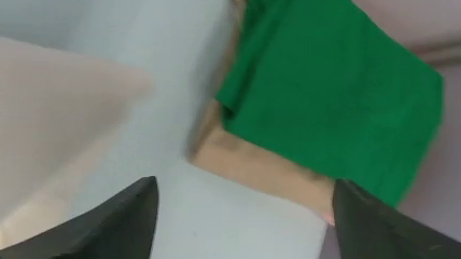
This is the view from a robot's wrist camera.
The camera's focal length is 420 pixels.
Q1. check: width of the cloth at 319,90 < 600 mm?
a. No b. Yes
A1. b

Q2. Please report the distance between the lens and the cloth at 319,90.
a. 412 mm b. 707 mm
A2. a

